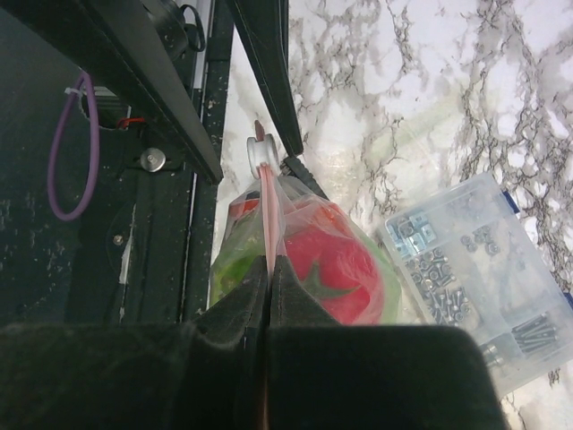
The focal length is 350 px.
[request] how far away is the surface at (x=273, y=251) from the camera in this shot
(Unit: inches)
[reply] It's roughly 5.6 inches from the lens.
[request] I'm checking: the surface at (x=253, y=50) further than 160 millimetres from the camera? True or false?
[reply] false
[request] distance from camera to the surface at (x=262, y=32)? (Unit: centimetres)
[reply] Depth: 9.6 centimetres.
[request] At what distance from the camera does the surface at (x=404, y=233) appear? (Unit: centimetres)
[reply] Roughly 39.7 centimetres from the viewpoint.
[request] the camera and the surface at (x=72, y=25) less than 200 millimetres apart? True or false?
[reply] true
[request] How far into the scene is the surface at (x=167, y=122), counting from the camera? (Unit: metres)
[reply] It's roughly 0.107 metres from the lens.
